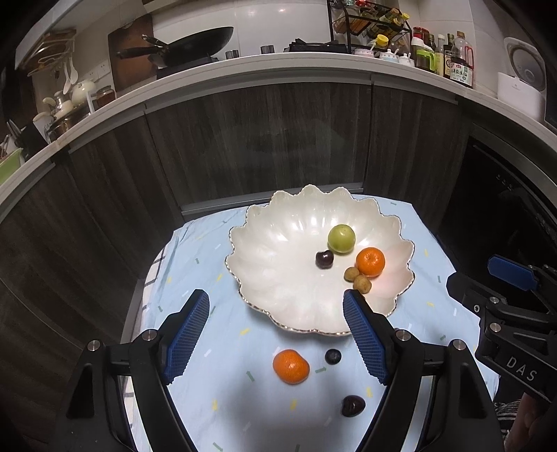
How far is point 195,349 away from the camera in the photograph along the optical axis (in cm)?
25.9

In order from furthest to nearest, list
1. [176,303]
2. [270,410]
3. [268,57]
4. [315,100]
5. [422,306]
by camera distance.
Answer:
[315,100] > [268,57] > [176,303] > [422,306] > [270,410]

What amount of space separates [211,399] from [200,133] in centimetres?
55.6

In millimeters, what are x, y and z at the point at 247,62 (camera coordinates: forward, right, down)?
(349, -61, -380)

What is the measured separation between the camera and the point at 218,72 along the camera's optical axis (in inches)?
14.13

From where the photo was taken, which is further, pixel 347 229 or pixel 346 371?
pixel 347 229

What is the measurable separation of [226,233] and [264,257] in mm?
115

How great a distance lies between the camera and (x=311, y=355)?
0.248 m

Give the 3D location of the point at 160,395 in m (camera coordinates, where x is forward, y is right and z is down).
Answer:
(0.044, -0.035, 0.048)

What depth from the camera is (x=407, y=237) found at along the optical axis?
0.369 metres

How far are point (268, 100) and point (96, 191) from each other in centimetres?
62.6

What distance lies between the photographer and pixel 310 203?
0.405 metres

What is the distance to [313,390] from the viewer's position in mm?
211

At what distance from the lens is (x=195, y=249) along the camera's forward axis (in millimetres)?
403

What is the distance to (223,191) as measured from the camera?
608 mm

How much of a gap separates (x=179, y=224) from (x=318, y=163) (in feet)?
1.593

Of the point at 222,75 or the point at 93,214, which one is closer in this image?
the point at 222,75
